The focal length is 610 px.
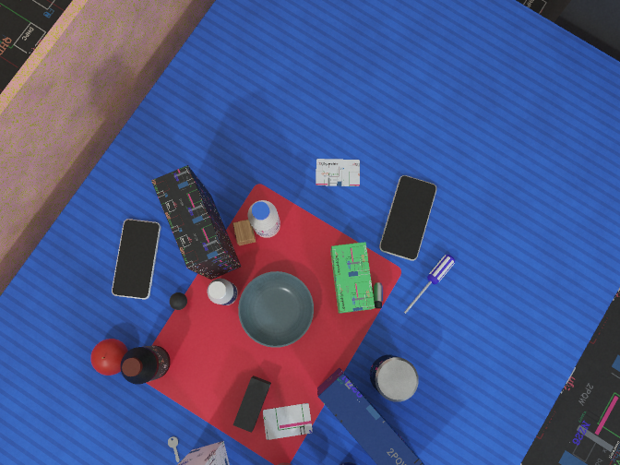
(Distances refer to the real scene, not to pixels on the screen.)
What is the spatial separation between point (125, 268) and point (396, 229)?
52.0cm

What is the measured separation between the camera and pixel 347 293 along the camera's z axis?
3.550 feet

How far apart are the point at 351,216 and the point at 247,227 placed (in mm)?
203

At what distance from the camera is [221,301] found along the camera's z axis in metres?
1.074

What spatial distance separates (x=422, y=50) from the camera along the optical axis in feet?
4.053

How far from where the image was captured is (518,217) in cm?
118.1

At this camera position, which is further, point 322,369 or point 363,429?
point 322,369

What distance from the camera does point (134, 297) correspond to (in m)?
1.154

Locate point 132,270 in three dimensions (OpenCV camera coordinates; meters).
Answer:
(-0.336, 0.073, 1.161)

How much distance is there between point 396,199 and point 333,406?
417mm

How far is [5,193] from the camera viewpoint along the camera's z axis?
3.559 ft

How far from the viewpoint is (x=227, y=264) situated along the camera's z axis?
3.502 ft

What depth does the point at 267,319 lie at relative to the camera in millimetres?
1148

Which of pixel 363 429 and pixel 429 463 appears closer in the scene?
pixel 363 429

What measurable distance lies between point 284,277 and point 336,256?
11.4 cm

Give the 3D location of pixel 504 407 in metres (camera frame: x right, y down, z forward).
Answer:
(0.362, 0.326, 1.126)

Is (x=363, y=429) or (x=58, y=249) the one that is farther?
(x=58, y=249)

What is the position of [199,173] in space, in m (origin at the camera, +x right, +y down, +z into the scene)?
(-0.216, -0.115, 1.198)

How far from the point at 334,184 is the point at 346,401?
1.384ft

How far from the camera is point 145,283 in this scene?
1157 mm

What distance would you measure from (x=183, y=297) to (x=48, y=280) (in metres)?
0.266
